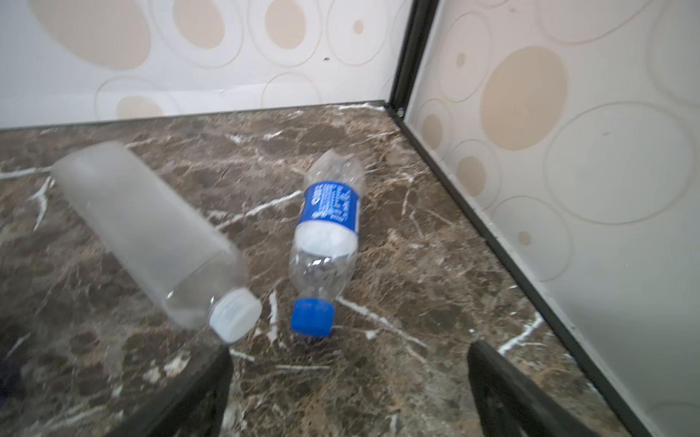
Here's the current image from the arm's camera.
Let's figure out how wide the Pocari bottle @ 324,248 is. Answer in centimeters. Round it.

5 cm

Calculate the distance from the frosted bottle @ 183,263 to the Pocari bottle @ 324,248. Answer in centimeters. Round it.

10 cm

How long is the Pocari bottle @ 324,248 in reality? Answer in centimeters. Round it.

15 cm

